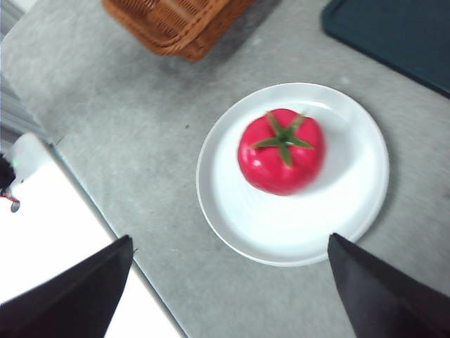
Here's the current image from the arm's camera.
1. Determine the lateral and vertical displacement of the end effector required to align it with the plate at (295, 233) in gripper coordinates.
To line the gripper up with the plate at (295, 233) in its own frame, it should move 61 mm to the right and 94 mm down.
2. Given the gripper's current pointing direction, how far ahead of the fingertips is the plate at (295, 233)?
The approach depth from the fingertips to the plate is about 153 mm.
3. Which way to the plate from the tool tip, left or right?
To reach the plate, the hand has to go right.
